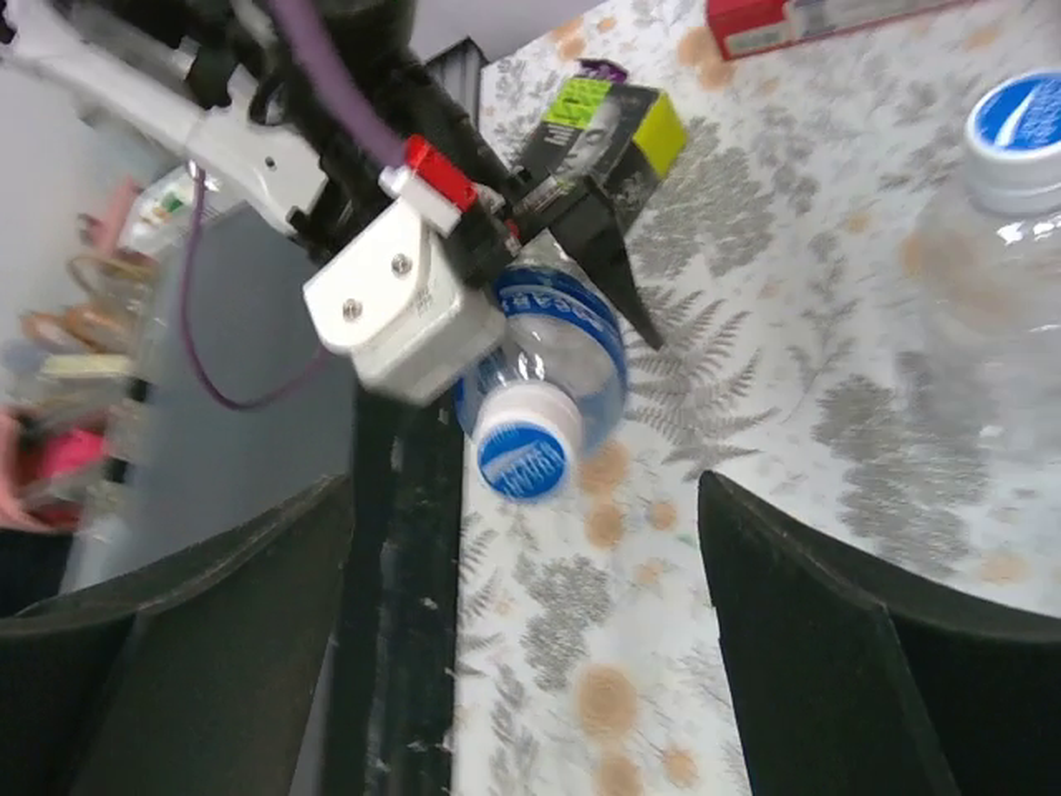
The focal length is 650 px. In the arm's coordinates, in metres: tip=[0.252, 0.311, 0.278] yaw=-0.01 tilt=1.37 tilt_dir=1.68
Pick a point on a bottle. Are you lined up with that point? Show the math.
Bottle: at (539, 405)
Going straight down, the gripper lands at: (777, 625)
Offset right in the image ≈ -0.006 m
Offset up in the image ≈ 0.030 m
Image right, in the arm's axes = (cos(yaw), sin(yaw)) = (cos(-0.01), sin(-0.01)) = (1.000, -0.010)
Image up, in the arm's axes = (-sin(yaw), cos(yaw)) = (0.010, 1.000)
Move = offset right × image right + offset up × image up = -0.006 × (1.000, -0.010) + 0.030 × (0.010, 1.000) = (-0.006, 0.030) m
Goal = tip + move = (0.252, 0.311) + (-0.006, 0.030) = (0.246, 0.341) m
Length of the move = √((-0.006)² + 0.030²) = 0.031 m
Lined up (within 0.02 m)? 0.031 ≥ 0.02, so no
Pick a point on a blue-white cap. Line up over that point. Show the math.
Blue-white cap: at (1015, 125)
Going straight down, the gripper lands at: (777, 625)
Offset right in the image ≈ 0.122 m
Offset up in the image ≈ 0.092 m
Image right, in the arm's axes = (cos(yaw), sin(yaw)) = (cos(-0.01), sin(-0.01)) = (1.000, -0.010)
Image up, in the arm's axes = (-sin(yaw), cos(yaw)) = (0.010, 1.000)
Move = offset right × image right + offset up × image up = 0.122 × (1.000, -0.010) + 0.092 × (0.010, 1.000) = (0.123, 0.091) m
Goal = tip + move = (0.252, 0.311) + (0.123, 0.091) = (0.375, 0.402) m
Length of the move = √(0.123² + 0.091²) = 0.153 m
Lined up before moving (within 0.02 m)? 0.153 ≥ 0.02, so no
